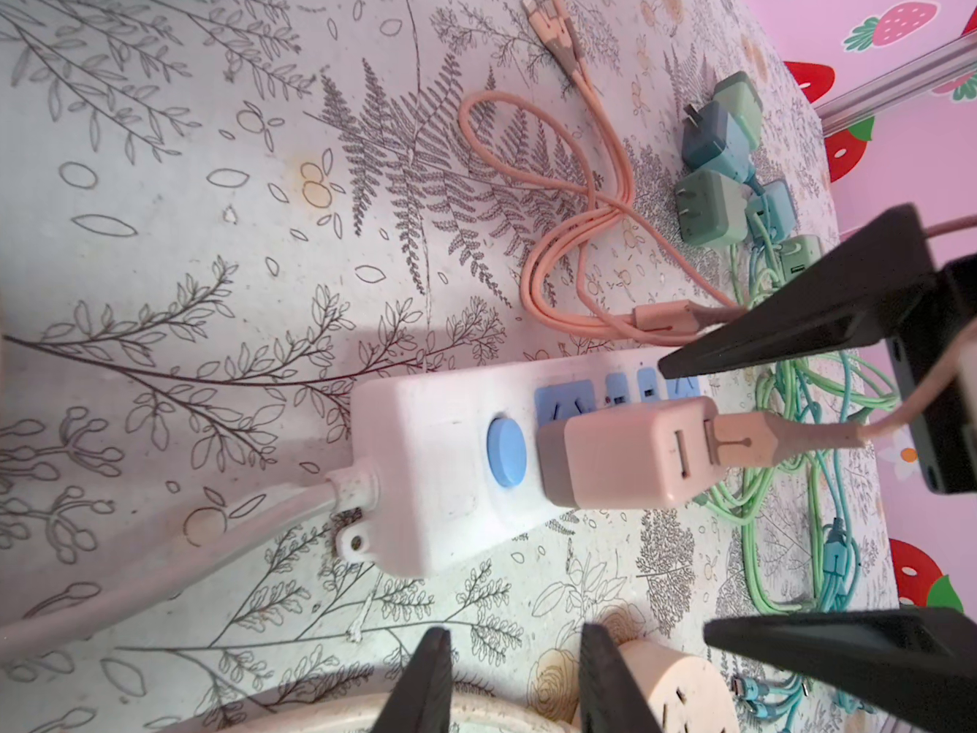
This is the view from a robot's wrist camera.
Horizontal side of the white power strip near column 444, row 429 where the fingertips appear: right
Gripper direction (vertical, image) to get away from the white power strip: down.
